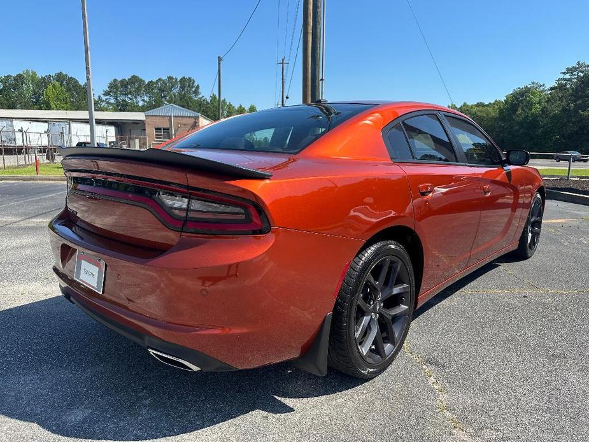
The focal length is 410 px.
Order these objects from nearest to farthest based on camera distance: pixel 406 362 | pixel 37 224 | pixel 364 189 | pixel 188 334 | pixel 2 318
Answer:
pixel 188 334
pixel 364 189
pixel 406 362
pixel 2 318
pixel 37 224

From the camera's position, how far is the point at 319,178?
1.93 metres

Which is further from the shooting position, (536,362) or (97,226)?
(536,362)

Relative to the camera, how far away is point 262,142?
8.35 ft

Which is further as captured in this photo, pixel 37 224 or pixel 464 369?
pixel 37 224

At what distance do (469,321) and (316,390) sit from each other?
151cm

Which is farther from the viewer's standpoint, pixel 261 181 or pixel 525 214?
pixel 525 214

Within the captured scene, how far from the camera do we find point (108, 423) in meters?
1.91

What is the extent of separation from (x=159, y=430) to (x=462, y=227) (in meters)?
2.29

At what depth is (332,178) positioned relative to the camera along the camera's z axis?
78.0 inches

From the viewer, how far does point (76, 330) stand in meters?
2.84

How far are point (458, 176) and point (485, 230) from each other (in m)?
0.70

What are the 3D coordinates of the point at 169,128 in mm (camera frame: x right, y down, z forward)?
(-16234, -11908, 53250)

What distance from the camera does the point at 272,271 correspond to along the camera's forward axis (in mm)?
1699

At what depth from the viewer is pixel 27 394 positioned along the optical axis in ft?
6.95

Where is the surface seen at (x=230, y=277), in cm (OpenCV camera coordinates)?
(-25, 23, 164)

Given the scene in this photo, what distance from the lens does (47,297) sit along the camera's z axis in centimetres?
342

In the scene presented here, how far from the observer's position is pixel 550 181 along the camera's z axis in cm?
1363

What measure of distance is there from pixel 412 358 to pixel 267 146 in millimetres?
1588

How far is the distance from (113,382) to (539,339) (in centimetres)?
274

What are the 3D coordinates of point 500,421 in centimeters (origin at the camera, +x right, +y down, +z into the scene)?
(99, 97, 198)

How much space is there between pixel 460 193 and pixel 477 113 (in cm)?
8332

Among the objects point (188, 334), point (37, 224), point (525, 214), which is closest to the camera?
point (188, 334)
